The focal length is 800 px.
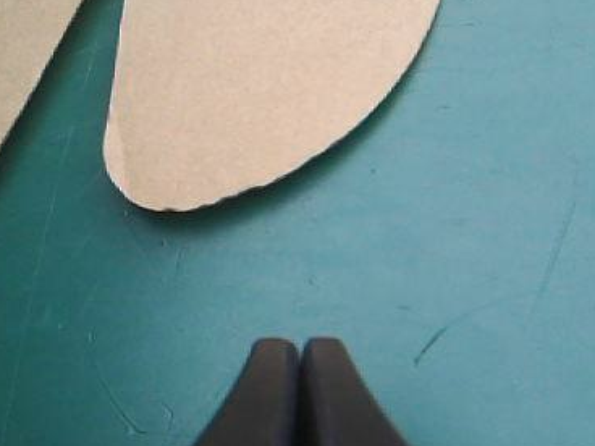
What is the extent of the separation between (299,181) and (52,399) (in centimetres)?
8.8

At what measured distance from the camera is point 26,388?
213 mm

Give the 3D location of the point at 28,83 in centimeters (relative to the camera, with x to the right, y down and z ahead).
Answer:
(-8.0, -4.2, 23.5)

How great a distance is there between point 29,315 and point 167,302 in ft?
0.12

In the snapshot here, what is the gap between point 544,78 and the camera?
0.740ft

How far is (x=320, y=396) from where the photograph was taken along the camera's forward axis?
9.9 centimetres

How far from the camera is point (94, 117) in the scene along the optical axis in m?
0.23

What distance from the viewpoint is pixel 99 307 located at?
8.57 inches

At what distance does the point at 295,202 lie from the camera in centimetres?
22.1

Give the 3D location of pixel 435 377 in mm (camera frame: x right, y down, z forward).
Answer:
(35, 39, 207)

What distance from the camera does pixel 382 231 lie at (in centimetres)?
21.7

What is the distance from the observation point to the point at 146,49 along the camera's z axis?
236 millimetres

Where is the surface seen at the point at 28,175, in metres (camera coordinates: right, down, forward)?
(-0.077, -0.014, 0.229)

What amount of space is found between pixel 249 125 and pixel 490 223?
0.237 feet

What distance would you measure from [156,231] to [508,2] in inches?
4.79

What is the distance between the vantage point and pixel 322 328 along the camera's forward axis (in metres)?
0.21

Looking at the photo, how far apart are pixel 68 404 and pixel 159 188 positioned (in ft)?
0.20

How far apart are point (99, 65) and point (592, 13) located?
0.475ft
